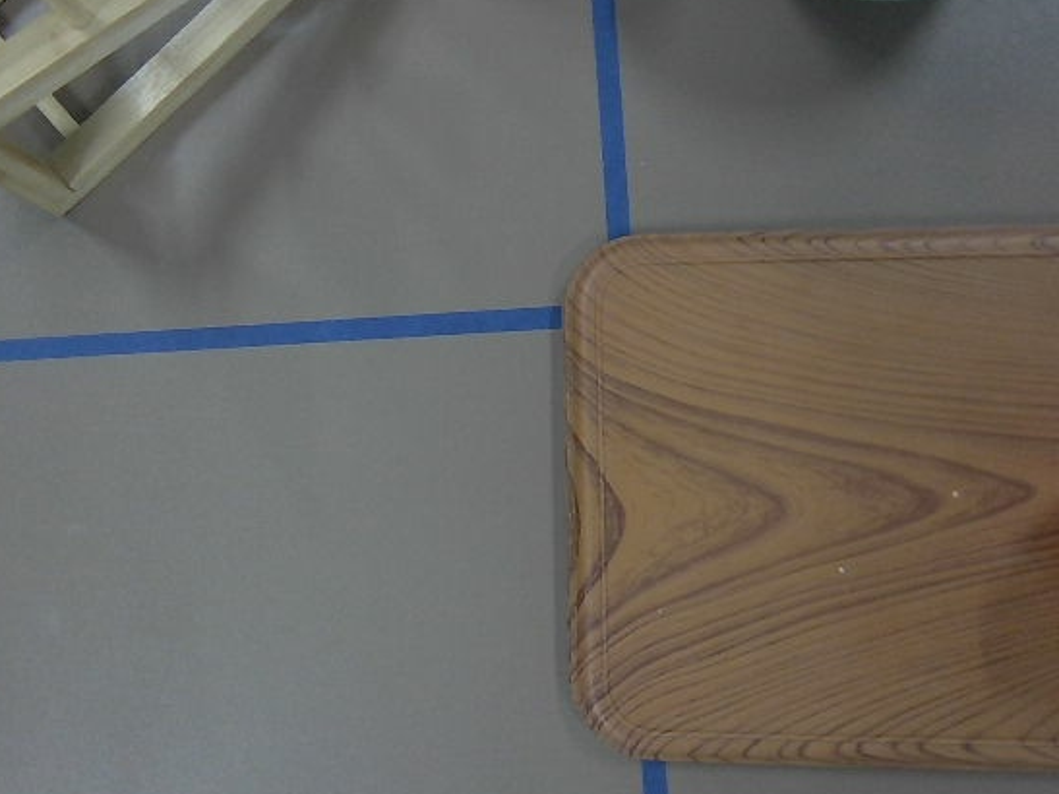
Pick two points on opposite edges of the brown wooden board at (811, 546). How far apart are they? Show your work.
Physical span ≈ 21.1 cm
Endpoints: (811, 235), (811, 763)
Span in the image = 763 − 235 = 528 px
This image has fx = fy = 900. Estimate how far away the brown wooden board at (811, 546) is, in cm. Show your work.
Depth = focal length × physical span / span in the image = 900 × 21.1 / 528 = 36.0 cm
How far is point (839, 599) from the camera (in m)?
0.36
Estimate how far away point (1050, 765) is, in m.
0.34
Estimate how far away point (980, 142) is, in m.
0.38
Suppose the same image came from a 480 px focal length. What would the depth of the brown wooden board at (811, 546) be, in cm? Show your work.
Depth = focal length × physical span / span in the image = 480 × 21.1 / 528 = 19.2 cm
